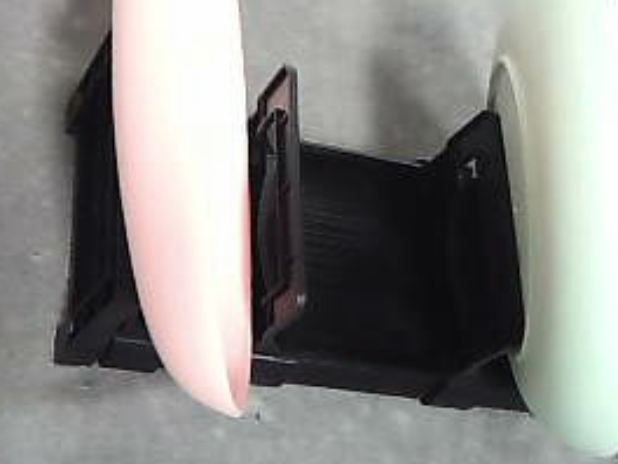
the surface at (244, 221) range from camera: 12.0 in
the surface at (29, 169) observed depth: 17.5 in
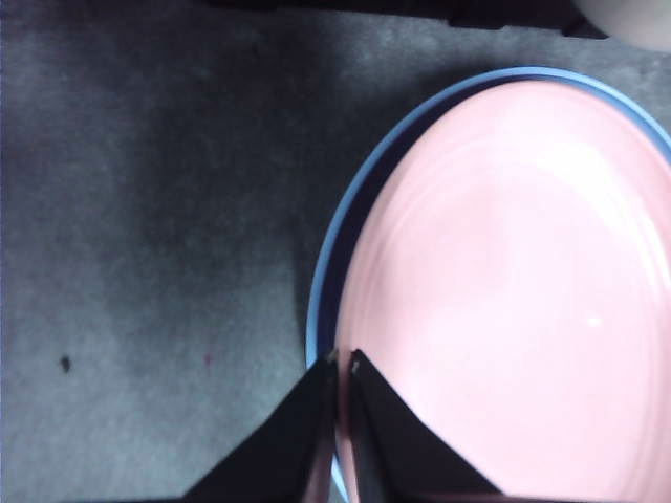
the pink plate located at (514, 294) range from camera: 7.6 in
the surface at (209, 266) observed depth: 6.5 in
